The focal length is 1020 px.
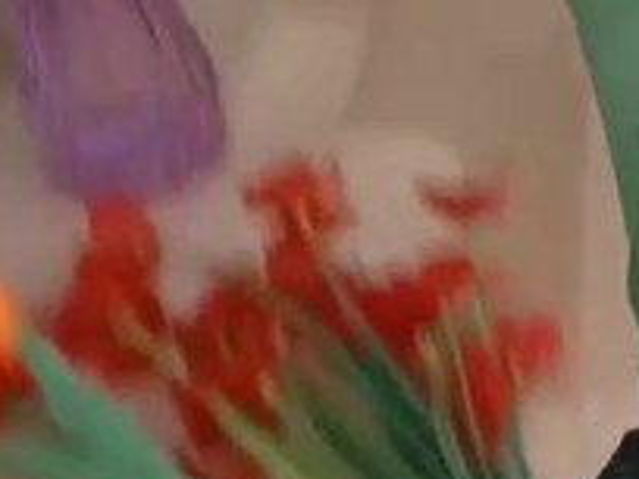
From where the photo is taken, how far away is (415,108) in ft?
1.37

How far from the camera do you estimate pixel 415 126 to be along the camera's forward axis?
408 millimetres

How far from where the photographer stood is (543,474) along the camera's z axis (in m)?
0.28

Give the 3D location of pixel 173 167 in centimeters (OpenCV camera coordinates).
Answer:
(-5.0, -2.5, 39.0)

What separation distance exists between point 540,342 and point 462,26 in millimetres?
202

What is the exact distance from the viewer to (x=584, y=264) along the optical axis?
0.34 metres

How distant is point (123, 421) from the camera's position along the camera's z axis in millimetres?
290

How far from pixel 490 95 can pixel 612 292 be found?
118mm

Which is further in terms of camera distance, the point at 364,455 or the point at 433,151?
the point at 433,151

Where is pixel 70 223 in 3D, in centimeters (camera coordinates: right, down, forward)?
(-8.4, -0.5, 38.6)

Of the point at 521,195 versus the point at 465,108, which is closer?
the point at 521,195

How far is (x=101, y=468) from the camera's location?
28.8cm

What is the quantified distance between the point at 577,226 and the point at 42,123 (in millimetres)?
190

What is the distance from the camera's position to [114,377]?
0.32 meters

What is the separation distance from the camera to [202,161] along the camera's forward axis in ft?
1.30

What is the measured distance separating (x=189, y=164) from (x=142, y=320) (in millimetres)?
84

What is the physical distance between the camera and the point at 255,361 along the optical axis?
30.0cm

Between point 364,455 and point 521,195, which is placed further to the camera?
point 521,195

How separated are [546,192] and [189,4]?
0.20 metres

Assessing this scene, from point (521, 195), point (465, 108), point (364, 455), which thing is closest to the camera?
point (364, 455)

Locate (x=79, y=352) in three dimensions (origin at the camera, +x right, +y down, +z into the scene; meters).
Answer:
(-0.066, 0.033, 0.311)

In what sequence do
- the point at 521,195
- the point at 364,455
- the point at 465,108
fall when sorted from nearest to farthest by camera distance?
the point at 364,455 < the point at 521,195 < the point at 465,108

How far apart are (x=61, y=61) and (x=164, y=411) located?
130mm
